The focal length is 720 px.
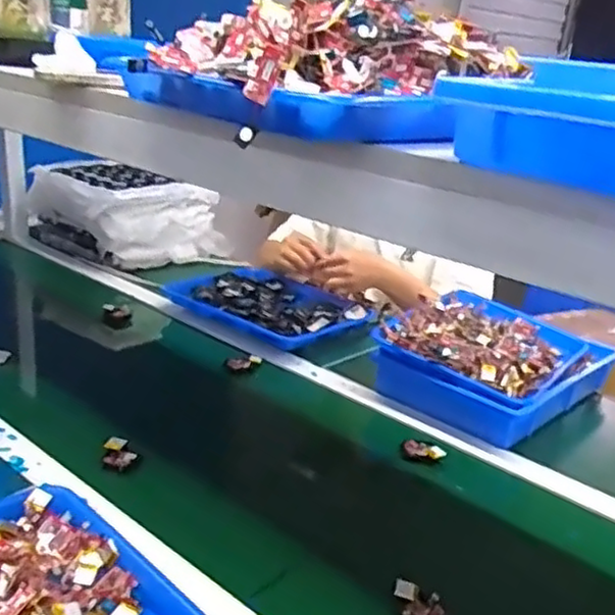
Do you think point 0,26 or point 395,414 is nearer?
point 0,26

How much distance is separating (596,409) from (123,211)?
2.946 ft

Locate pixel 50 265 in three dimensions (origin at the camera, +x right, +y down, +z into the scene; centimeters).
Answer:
(-52.1, -8.3, 147.4)

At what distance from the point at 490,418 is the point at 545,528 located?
0.171 meters

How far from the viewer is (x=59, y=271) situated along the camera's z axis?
148.8cm

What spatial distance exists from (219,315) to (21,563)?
1.958ft

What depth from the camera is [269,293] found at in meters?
1.272

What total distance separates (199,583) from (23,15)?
0.702 metres

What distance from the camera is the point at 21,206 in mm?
1511

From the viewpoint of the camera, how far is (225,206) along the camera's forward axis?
1462mm

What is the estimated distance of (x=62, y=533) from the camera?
65.3 centimetres

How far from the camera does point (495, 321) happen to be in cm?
112.0

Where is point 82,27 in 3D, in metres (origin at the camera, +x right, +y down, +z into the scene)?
(-0.269, -0.335, 0.884)

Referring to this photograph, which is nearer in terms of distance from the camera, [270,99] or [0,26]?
[270,99]

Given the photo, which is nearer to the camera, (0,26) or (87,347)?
(0,26)

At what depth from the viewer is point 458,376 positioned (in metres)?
0.930

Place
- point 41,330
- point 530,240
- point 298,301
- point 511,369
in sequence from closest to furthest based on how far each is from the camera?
point 530,240 < point 511,369 < point 298,301 < point 41,330

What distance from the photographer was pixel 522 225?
0.387 m

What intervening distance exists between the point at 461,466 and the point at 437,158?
1.738ft

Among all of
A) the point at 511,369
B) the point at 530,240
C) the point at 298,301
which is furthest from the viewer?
the point at 298,301

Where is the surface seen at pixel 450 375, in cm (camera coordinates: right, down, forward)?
(18.8, 9.0, 93.7)

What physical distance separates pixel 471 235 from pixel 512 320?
2.513 feet

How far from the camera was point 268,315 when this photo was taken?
1.174 metres
